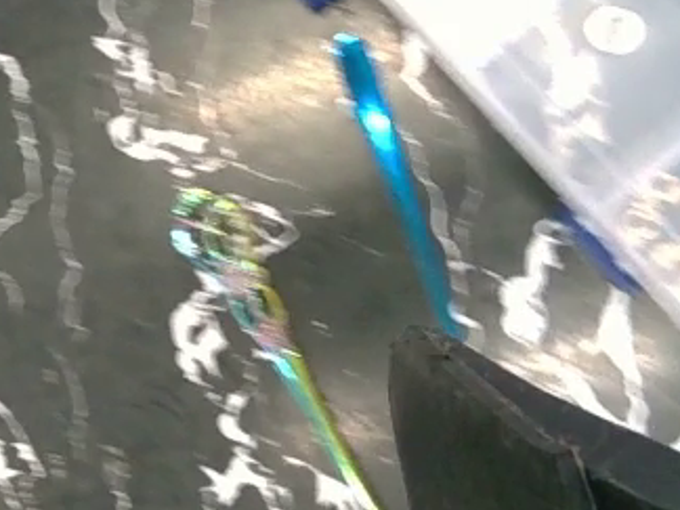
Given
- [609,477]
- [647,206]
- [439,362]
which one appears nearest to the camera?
[609,477]

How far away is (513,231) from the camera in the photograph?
299mm

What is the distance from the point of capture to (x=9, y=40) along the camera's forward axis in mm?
299

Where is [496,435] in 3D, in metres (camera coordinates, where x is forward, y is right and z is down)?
(0.107, 0.017, 0.020)

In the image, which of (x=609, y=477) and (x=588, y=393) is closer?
(x=609, y=477)

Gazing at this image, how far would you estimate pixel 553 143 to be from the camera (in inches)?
10.71

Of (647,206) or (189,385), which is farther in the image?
(189,385)

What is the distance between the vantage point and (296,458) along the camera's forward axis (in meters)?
0.314

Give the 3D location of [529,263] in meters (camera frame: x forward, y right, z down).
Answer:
(0.300, 0.058, 0.002)

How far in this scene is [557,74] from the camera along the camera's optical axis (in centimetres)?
28.6

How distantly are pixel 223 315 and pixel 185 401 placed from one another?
0.034 meters

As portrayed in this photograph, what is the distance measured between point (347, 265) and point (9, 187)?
0.121 m

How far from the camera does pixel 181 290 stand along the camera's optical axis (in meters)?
0.308

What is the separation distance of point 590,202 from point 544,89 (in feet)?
0.155

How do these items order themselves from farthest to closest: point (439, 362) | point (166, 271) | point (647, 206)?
point (166, 271)
point (647, 206)
point (439, 362)

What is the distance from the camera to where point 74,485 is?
12.64 inches

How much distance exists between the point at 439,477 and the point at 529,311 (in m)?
0.181

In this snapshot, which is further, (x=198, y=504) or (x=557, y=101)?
(x=198, y=504)

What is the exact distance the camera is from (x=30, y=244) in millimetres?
309

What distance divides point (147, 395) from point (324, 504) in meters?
0.071

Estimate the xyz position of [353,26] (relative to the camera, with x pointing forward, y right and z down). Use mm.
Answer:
(292, 3, -72)

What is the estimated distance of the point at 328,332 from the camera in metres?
0.307

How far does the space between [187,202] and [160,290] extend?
32 mm
